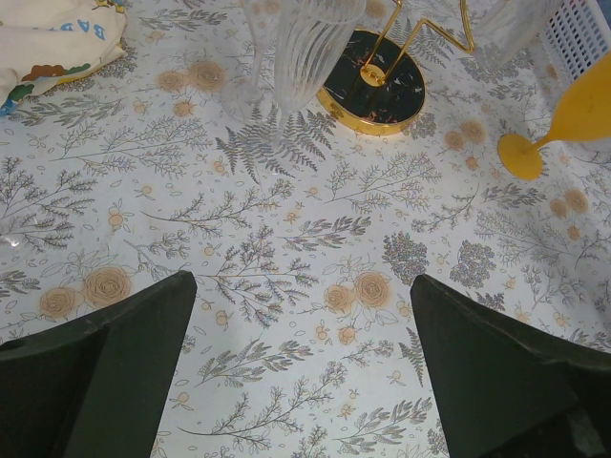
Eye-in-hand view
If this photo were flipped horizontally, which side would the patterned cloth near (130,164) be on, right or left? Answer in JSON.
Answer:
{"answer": "right"}
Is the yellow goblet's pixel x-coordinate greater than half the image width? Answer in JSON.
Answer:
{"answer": "yes"}
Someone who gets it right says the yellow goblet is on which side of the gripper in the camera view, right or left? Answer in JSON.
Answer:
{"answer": "right"}
